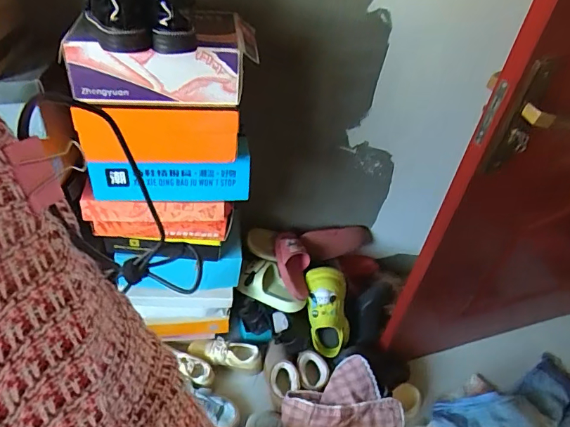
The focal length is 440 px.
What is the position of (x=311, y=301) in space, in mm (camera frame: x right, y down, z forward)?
(78, 260, 1306)

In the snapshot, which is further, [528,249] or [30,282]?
[528,249]

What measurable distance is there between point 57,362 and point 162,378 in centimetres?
17.4

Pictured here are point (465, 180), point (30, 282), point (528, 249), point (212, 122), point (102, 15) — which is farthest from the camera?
point (528, 249)

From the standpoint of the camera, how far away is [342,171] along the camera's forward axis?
1326 mm

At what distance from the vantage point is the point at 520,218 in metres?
1.08

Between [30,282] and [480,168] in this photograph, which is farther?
[480,168]

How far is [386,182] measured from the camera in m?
1.39

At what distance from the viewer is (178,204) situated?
0.96 meters

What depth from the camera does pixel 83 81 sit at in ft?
2.50

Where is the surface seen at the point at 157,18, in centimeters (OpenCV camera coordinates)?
(-19.7, -30.0, 68.8)

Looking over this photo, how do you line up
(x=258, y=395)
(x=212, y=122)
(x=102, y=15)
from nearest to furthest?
(x=102, y=15) → (x=212, y=122) → (x=258, y=395)

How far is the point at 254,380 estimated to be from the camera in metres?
1.51

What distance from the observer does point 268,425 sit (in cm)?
126.4

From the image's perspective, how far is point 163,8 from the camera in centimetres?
68.9

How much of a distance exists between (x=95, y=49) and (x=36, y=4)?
0.732ft

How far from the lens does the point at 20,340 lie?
0.568 feet

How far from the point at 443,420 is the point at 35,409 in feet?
4.54

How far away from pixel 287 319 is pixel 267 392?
0.34m

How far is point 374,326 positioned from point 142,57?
1120 millimetres

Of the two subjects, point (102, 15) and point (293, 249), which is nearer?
point (102, 15)

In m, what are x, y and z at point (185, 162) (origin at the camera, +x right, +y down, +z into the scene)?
(-0.199, -0.101, 0.882)

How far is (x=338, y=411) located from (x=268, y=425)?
0.699 ft
